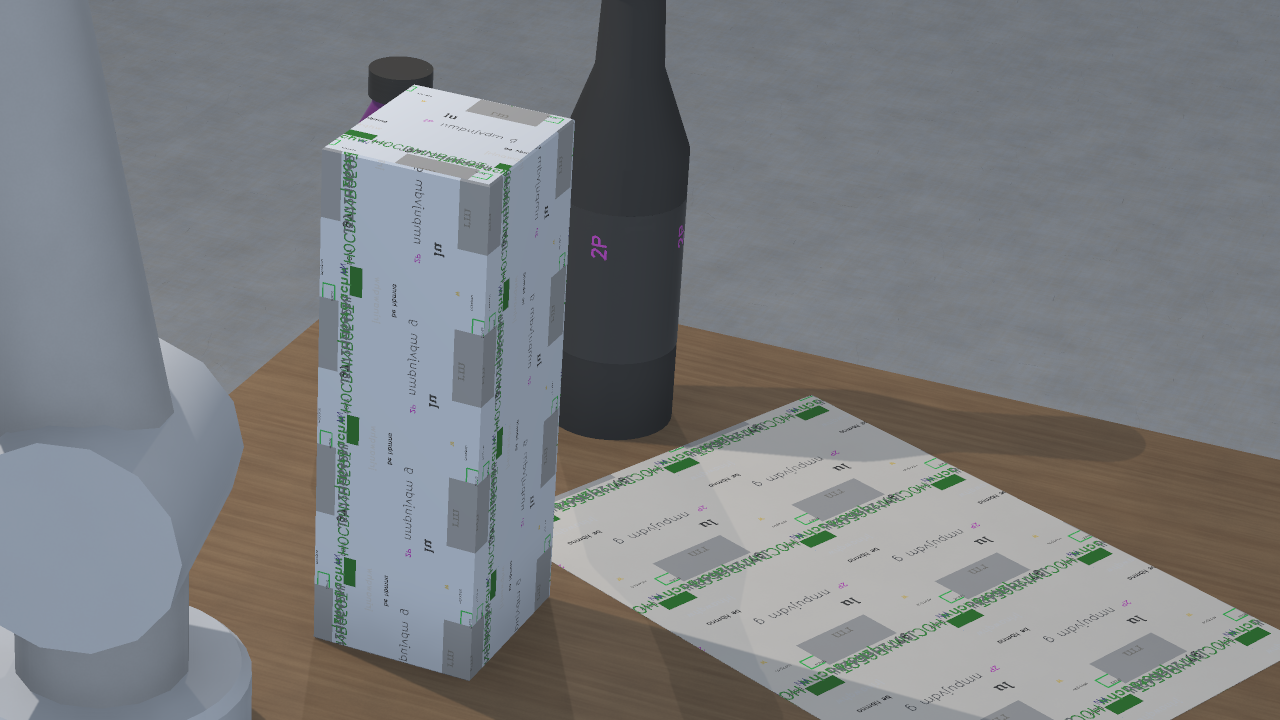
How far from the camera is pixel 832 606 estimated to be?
56.49 inches

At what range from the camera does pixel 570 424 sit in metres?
1.566

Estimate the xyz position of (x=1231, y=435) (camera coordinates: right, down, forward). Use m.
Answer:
(0.526, 0.067, 2.955)

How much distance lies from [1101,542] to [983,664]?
0.128 metres

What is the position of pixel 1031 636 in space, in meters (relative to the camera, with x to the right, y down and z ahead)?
(0.168, 0.118, 1.422)

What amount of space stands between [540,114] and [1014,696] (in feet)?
1.021

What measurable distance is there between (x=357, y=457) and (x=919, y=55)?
98.14 inches

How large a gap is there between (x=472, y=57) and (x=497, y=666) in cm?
235.3

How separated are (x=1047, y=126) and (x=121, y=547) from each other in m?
2.482

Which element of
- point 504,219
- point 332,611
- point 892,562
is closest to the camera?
point 504,219

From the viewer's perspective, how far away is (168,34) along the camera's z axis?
3688mm

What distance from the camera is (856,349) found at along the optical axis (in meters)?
3.068

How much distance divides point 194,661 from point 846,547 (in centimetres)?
32.5

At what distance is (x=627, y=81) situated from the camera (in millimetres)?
1497

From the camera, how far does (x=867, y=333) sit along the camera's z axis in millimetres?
3101

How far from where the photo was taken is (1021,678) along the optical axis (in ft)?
4.561

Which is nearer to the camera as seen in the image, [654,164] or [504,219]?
[504,219]

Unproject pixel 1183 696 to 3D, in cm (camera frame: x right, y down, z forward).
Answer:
(22.7, 14.0, 138.5)

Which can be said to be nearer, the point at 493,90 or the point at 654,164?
the point at 654,164

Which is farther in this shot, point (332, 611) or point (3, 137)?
point (332, 611)

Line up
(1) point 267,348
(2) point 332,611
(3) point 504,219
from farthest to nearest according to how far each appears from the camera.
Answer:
(1) point 267,348 → (2) point 332,611 → (3) point 504,219

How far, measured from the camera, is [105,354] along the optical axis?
1.207 meters

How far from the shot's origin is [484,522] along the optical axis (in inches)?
52.67
